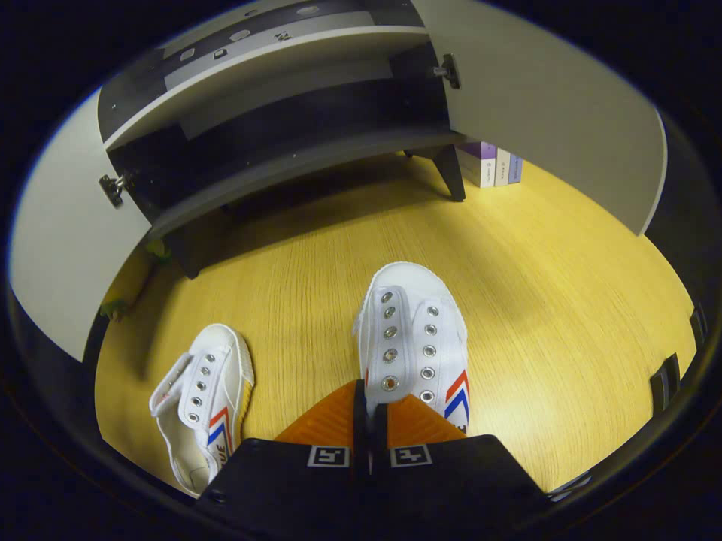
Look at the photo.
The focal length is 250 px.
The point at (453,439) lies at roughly 7.0 cm from the camera.
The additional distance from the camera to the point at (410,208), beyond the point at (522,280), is 12.8 cm.
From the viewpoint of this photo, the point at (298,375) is 20.3 cm away.
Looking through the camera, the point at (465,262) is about 25.6 cm away.
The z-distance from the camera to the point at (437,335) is 14.9 cm.
